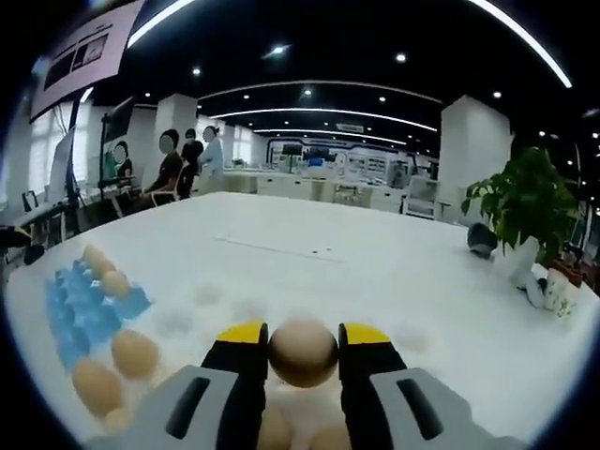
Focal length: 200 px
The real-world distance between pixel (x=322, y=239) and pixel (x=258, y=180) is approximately 2.5 m.
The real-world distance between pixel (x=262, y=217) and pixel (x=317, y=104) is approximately 4.8 m.
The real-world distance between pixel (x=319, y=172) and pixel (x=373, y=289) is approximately 2.7 m.
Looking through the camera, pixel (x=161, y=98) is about 2.8 m away.
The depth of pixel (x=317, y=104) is 4.2 m.
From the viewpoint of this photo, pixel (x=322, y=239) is 0.5 m away.
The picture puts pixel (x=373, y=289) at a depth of 0.3 m.
